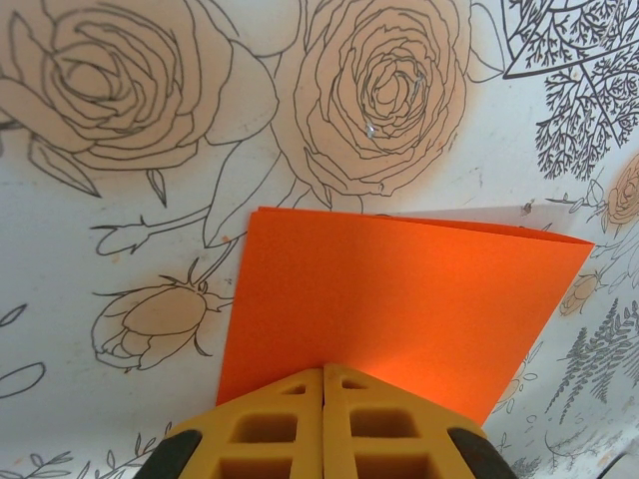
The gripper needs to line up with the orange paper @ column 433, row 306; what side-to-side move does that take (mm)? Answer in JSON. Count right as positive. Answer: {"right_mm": 27}
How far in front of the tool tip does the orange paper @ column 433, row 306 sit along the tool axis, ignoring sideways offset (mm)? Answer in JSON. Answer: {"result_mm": 10}
